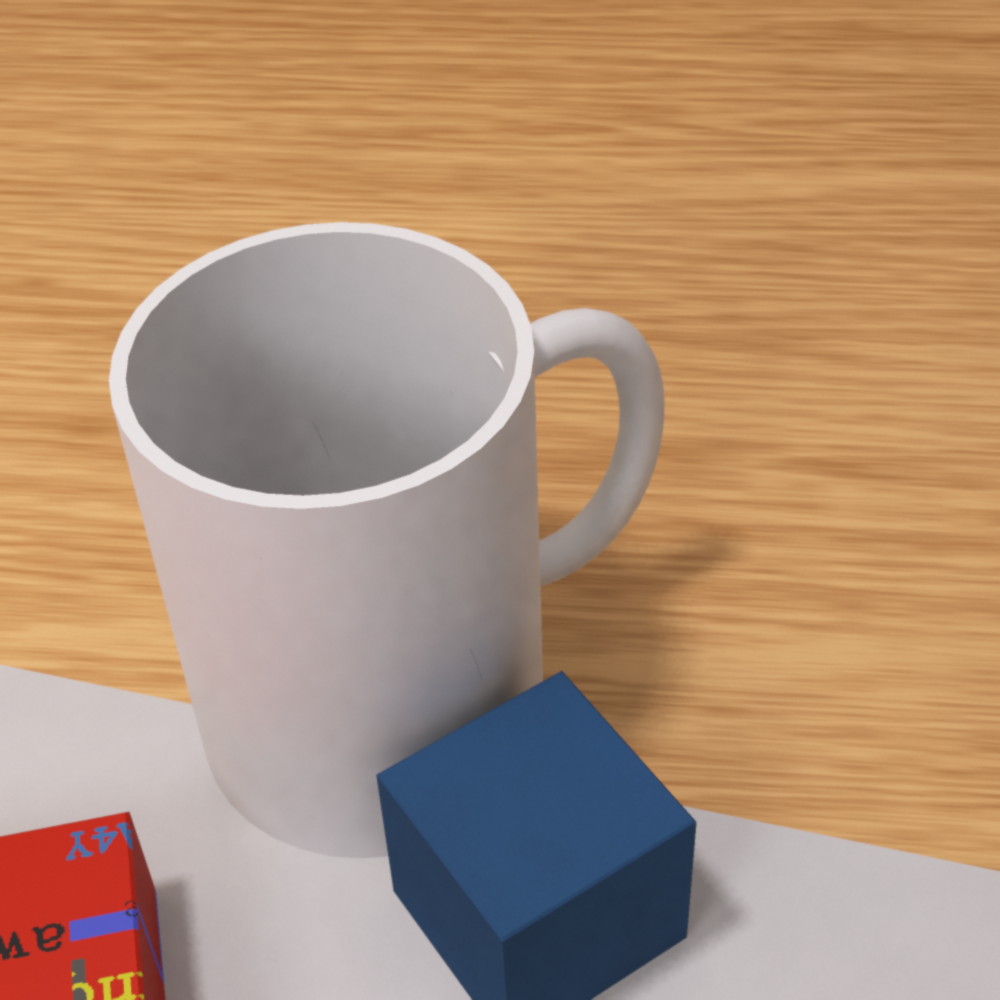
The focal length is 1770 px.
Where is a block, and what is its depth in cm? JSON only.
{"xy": [538, 850], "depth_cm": 33.0}
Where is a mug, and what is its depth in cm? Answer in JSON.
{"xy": [371, 576], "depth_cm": 31.6}
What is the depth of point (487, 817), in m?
0.336
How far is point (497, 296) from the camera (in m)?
0.339
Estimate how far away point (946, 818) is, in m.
0.384
